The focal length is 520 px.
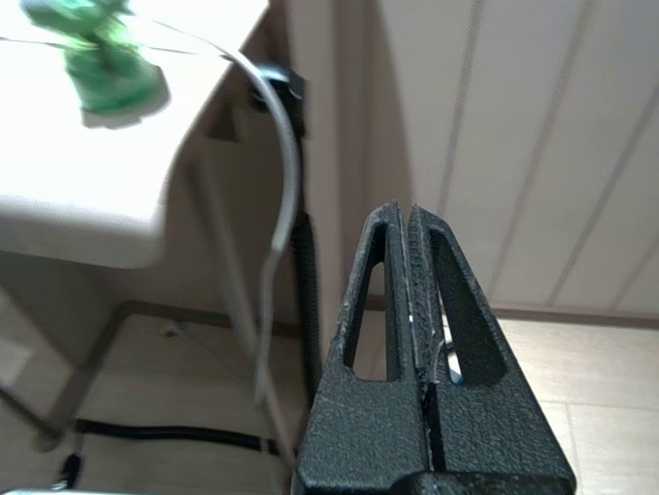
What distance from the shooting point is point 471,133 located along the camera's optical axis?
0.635 meters

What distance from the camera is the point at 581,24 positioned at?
50.9 centimetres

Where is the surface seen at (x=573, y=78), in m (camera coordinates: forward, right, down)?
(0.551, 0.270, -0.187)

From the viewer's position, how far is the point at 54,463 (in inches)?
35.31

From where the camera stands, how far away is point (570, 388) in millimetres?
918

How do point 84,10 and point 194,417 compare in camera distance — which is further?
point 194,417

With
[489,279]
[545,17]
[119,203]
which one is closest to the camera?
[119,203]

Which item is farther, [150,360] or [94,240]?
[150,360]

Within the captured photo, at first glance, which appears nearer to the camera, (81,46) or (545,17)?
(81,46)

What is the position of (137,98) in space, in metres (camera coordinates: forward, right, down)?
(0.284, -0.103, -0.081)

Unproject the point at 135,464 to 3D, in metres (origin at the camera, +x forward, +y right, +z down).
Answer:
(0.902, -0.328, 0.368)

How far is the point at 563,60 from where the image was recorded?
1.769 feet

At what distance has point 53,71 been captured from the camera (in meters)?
0.318

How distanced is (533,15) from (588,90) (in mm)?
111

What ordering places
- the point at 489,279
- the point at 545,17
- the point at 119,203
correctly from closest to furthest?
the point at 119,203
the point at 545,17
the point at 489,279

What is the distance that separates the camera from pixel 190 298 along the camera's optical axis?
3.449 ft

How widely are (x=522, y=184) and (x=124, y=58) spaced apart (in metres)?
0.538

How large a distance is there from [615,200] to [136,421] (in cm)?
86.3

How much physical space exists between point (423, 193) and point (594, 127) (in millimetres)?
236

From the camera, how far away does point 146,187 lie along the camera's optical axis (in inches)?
9.37

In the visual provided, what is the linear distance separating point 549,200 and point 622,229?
0.387ft

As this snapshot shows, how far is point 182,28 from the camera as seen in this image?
35.6 cm

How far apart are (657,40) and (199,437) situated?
2.895 ft
